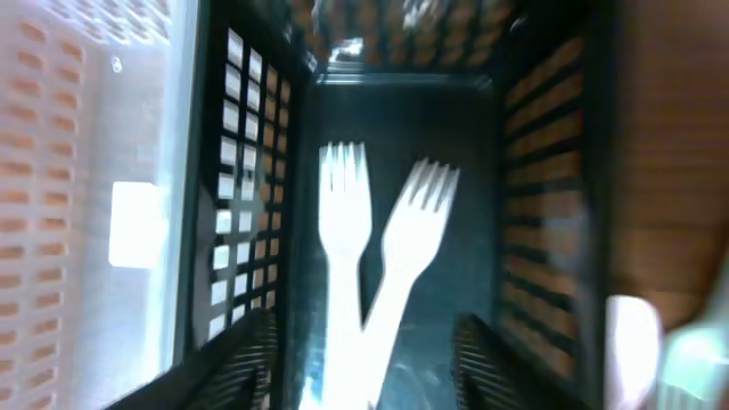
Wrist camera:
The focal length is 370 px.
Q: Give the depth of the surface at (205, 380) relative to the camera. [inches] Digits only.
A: 2.5
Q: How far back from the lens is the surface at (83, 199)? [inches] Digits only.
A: 8.5
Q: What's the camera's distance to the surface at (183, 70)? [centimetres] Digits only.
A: 12.0
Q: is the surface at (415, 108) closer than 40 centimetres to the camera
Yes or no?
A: yes
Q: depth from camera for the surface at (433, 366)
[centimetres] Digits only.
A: 18.4
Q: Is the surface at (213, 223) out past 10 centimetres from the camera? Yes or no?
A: yes
